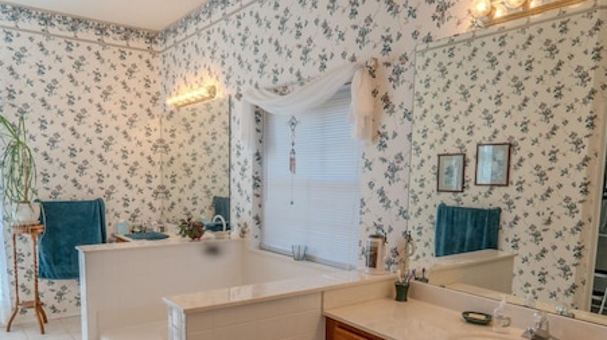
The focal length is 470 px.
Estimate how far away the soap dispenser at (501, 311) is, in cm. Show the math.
Opposite edges: (502, 295), (502, 332)
Real span ≈ 15.6 cm
Apparent span = 332 − 295 = 37 px
Depth = focal length × real span ÷ apparent span = 470 × 15.6 ÷ 37 = 198.2 cm
